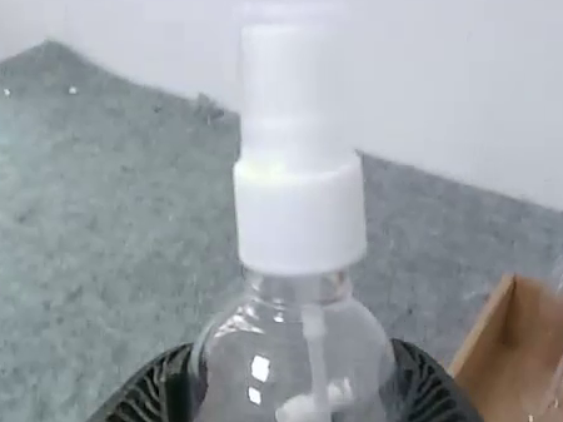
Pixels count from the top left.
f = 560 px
[request] How far are the surface at [533, 264] and the surface at [378, 59] from each other?
[reply] I get 20.9 centimetres.
[request] Please estimate how far the surface at [175, 396] lies from the surface at [58, 83].
[reply] About 50.6 centimetres.
[request] which is deeper the surface at [175, 396] or the surface at [378, 59]
[reply] The surface at [378, 59], it's more distant.
[request] Quick one: depth of the surface at [533, 264]?
[reply] 38.3 centimetres from the camera.
[request] Tell me the distance from the viewpoint to the surface at [491, 175].
[reply] Close to 47.1 centimetres.
